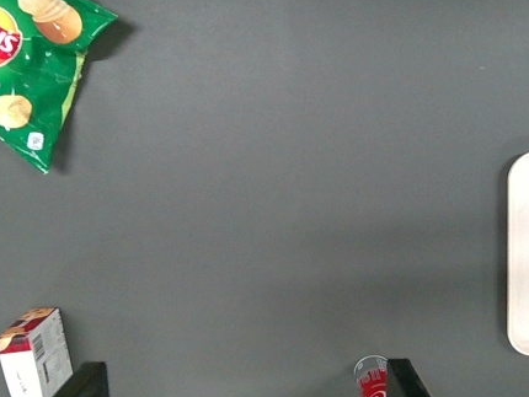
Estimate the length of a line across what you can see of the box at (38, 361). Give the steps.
Actual span ≈ 8.4 cm
Opposite edges: (2, 370), (68, 354)
Apparent span = √((68 - 2)² + (370 - 354)²) = 68 px
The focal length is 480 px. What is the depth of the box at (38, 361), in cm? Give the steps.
Distance from the camera = focal length · actual span / apparent span = 480 · 8.4 / 68 = 59.3 cm
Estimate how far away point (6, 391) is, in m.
0.65
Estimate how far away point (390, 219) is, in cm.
59.4
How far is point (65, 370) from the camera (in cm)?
62.6
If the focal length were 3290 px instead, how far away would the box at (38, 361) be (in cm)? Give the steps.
Distance from the camera = focal length · actual span / apparent span = 3290 · 8.4 / 68 = 406.4 cm
